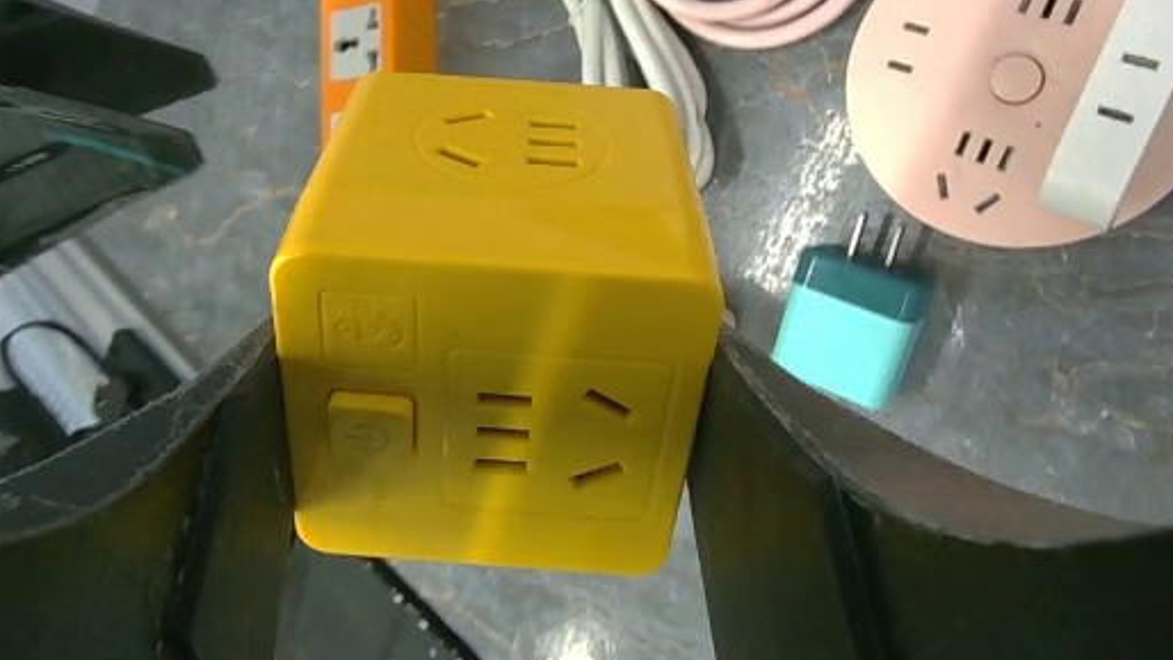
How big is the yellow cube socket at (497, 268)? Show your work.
Physical span: about 7.8 cm
Opposite edges: (475, 563), (511, 82)
Apparent span = sqrt((511 - 475)^2 + (563 - 82)^2) = 482 px
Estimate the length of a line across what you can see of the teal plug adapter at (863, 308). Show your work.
Physical span: about 4.1 cm
Opposite edges: (794, 286), (920, 327)
Apparent span = sqrt((920 - 794)^2 + (327 - 286)^2) = 133 px
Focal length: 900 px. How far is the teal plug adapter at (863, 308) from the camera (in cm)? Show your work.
Distance = focal length * physical span / apparent span = 900 * 4.1 / 133 = 27.7 cm
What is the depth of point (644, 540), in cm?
13.2
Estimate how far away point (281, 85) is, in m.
0.504
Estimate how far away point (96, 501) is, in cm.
7.6
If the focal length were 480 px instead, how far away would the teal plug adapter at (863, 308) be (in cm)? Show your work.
Distance = focal length * physical span / apparent span = 480 * 4.1 / 133 = 14.8 cm
